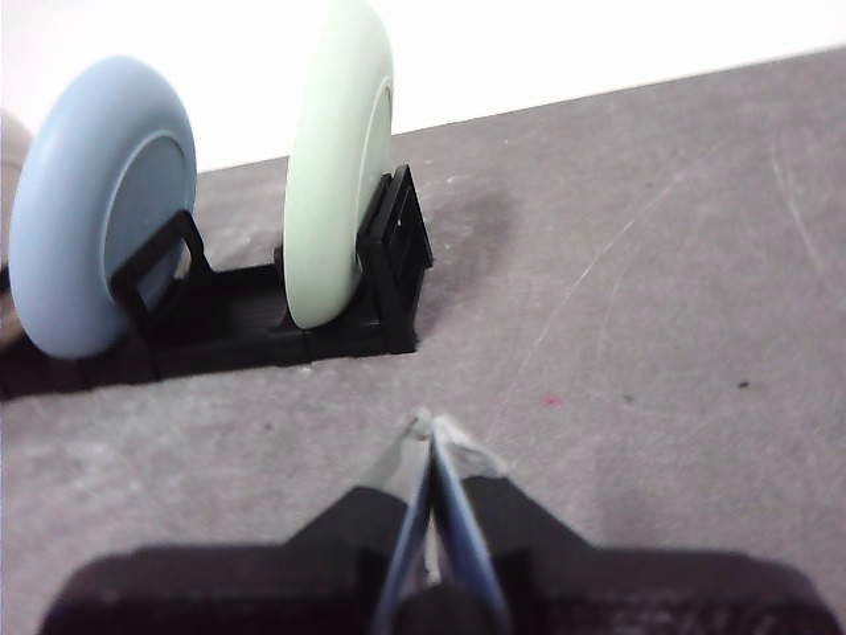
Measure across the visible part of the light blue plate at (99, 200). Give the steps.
Real size ~ 18.1 cm
Edge pixels: (26, 334), (165, 79)
Size in pixels = sqrt((165 - 26)**2 + (334 - 79)**2) = 290 px
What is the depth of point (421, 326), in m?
0.389
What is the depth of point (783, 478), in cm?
24.1
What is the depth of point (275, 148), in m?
0.791
